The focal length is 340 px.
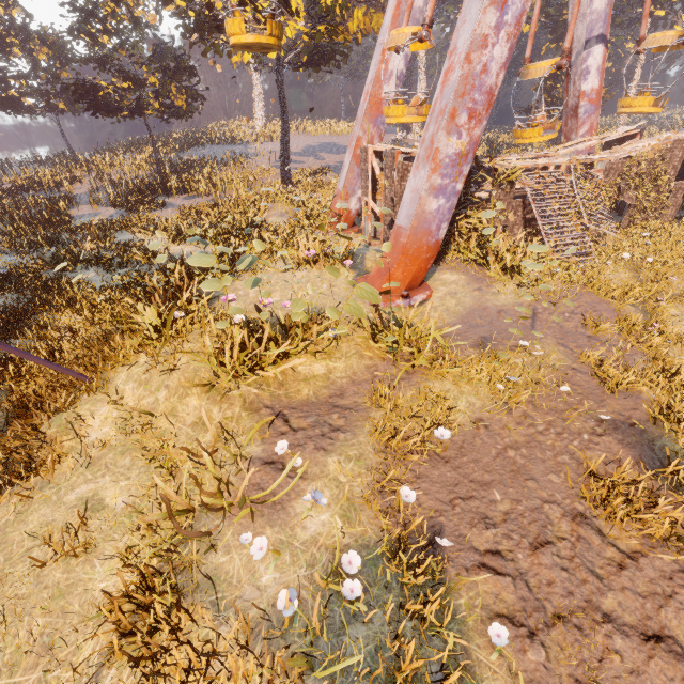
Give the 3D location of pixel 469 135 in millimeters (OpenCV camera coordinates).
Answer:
(3483, -5641, 9328)

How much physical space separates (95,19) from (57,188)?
11587mm

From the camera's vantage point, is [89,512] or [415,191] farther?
[415,191]

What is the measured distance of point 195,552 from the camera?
4.07m

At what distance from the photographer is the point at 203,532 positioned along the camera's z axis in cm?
446

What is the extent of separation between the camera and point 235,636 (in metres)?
3.64

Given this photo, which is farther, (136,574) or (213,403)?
(213,403)

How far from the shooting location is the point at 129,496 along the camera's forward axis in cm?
531

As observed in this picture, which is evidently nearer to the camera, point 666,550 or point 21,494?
point 666,550

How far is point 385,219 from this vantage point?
13.4 meters

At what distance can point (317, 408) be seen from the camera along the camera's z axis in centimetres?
712

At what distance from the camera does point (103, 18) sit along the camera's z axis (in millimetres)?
21391

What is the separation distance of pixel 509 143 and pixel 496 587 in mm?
49572

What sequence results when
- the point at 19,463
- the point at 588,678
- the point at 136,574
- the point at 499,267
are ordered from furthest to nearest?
the point at 499,267 > the point at 19,463 > the point at 136,574 > the point at 588,678

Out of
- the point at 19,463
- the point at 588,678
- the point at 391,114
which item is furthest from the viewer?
the point at 391,114

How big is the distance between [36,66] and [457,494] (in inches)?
1622

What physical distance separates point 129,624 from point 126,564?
726mm

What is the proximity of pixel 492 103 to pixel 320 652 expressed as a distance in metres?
12.0

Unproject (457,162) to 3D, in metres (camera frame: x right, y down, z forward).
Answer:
(3.23, -4.98, 9.52)

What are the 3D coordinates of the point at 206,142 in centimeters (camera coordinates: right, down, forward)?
(-1597, -2355, 4041)

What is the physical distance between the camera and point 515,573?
4.23 metres

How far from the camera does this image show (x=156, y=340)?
784cm

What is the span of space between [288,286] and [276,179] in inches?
766
